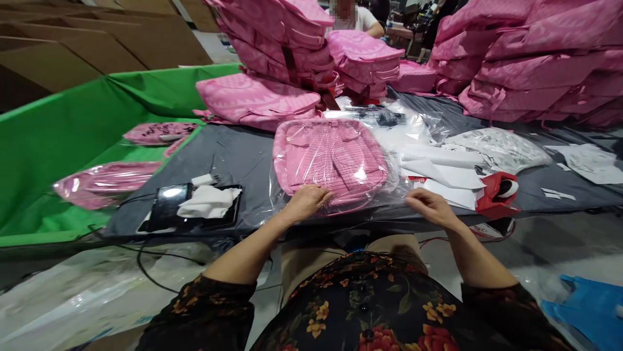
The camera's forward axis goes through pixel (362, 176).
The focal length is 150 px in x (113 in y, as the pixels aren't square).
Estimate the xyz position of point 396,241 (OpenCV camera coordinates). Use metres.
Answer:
(0.116, 0.296, 0.521)

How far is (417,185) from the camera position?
1.877 feet

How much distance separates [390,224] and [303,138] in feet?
1.64

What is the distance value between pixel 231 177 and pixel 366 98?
866 mm

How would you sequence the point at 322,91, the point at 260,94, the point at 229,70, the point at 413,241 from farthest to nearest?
1. the point at 229,70
2. the point at 322,91
3. the point at 260,94
4. the point at 413,241

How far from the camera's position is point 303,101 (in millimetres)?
703

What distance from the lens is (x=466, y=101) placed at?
3.265 ft

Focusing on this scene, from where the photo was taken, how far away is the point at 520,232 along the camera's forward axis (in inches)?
52.67

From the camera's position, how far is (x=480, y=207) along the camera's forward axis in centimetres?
53.1

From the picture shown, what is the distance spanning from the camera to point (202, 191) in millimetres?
437

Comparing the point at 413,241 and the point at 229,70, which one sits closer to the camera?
the point at 413,241

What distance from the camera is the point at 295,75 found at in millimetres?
673

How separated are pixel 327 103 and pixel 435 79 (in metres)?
0.84

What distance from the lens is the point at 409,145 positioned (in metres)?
0.72

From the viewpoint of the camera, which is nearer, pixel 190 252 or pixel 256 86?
pixel 190 252

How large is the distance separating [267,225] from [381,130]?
0.72m

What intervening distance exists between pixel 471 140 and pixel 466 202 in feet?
1.37

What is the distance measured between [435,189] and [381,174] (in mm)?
248

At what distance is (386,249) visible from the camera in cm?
49.6

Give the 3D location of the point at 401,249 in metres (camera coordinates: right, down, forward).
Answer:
(0.125, 0.312, 0.491)

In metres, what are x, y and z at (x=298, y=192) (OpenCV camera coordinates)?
(-0.142, 0.049, 0.341)

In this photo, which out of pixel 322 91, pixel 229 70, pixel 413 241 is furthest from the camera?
pixel 229 70

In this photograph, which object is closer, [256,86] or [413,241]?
[413,241]
